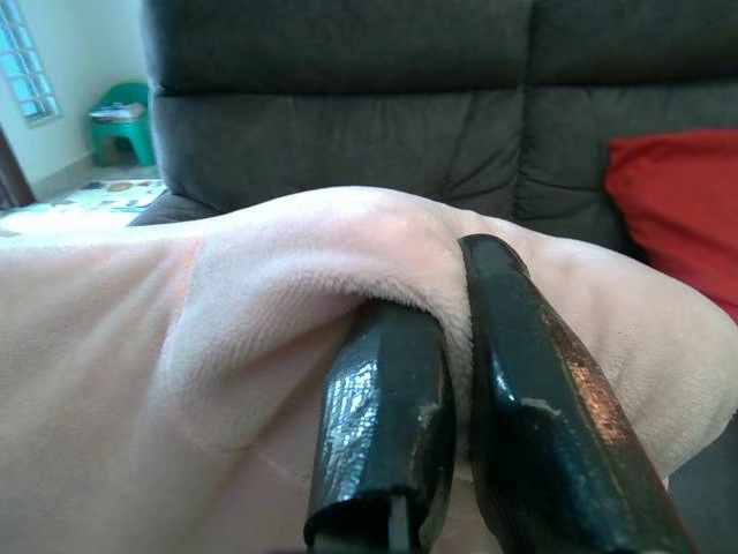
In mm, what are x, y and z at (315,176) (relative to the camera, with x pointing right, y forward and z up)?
(-101, 857, 177)

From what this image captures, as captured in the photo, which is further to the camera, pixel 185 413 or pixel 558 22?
pixel 558 22

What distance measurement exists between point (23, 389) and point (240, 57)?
2.769ft

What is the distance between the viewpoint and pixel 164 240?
0.358ft

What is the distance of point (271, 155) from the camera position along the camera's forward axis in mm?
851

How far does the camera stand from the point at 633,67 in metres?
0.82

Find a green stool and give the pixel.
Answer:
(121, 128)

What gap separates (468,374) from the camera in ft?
0.22

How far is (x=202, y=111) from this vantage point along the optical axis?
85.5cm

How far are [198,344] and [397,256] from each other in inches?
1.45

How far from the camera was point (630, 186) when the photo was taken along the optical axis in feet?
2.65

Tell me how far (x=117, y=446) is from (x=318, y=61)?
0.83 m

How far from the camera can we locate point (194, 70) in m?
0.84

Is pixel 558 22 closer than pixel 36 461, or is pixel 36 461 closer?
pixel 36 461

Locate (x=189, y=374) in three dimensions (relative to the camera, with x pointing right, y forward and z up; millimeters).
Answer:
(-31, 80, -17)

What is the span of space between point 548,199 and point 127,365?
88.5cm

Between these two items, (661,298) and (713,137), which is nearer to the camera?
(661,298)

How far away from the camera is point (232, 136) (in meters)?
0.85
